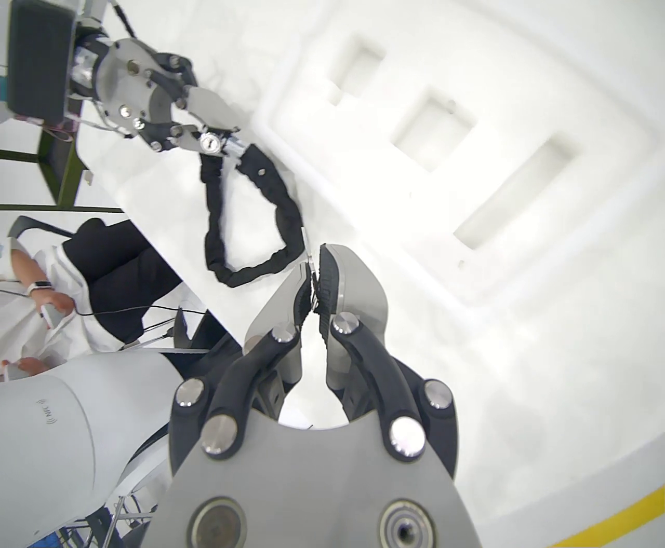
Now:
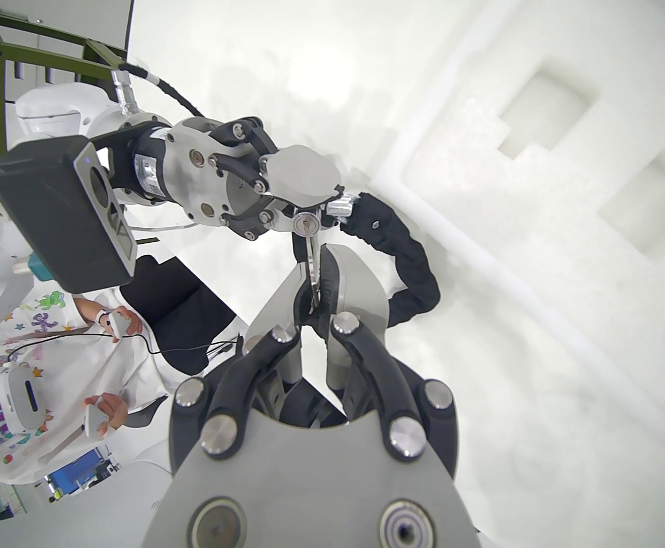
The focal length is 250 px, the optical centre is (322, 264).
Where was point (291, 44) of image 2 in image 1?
[216, 26]
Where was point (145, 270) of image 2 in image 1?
[91, 230]
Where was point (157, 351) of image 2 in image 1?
[89, 312]
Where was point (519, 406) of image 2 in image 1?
hidden
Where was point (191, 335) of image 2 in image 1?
[126, 296]
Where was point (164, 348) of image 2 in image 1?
[98, 311]
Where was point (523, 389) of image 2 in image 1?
hidden
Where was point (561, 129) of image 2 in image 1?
[364, 84]
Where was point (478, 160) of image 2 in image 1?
[315, 107]
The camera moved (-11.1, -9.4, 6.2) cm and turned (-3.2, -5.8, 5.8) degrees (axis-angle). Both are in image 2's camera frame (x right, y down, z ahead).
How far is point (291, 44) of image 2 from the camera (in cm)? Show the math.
In image 1: (216, 26)
Lens distortion: too large to triangulate
Depth ≈ 25.0 cm
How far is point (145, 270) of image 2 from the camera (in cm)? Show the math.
In image 1: (91, 230)
Lens distortion: too large to triangulate
Depth ≈ 78.4 cm
